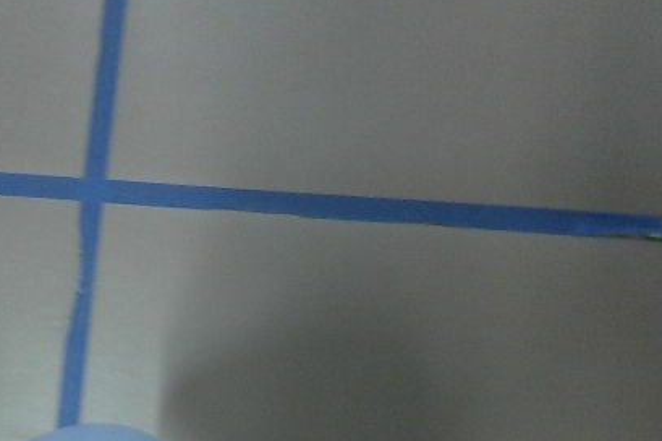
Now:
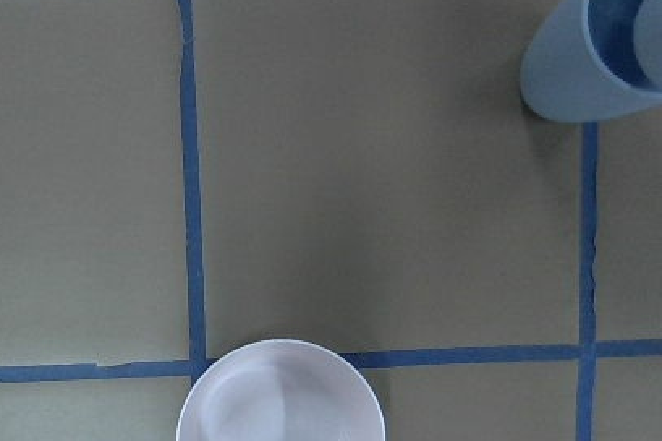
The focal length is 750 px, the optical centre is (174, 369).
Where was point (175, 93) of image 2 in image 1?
[58, 355]
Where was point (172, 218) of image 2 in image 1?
out of view
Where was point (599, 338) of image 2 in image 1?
out of view
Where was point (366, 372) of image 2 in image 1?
out of view
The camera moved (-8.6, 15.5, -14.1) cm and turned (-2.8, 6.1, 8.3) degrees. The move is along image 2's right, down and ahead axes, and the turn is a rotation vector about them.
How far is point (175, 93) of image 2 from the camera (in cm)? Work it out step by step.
Same point in image 1: (58, 355)
Lens distortion: small
Without the rotation = (58, 355) rotated by (2.8, -6.1, -8.3) degrees = (-29, 341)
Parallax in y = 341 - 93 = 248 px
Pixels from centre = 341 - 369 = -28 px
Depth = (focal length * move down - pixels from centre * move ahead) / parallax = (750 * 15.5 - (-28) * (-14.1)) / 248 = (11625 - 394.8) / 248 = 11230.2 / 248 = 45.3 cm
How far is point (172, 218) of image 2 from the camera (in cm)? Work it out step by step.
Same point in image 1: out of view, so can't triangulate
Estimated depth: about 46.2 cm
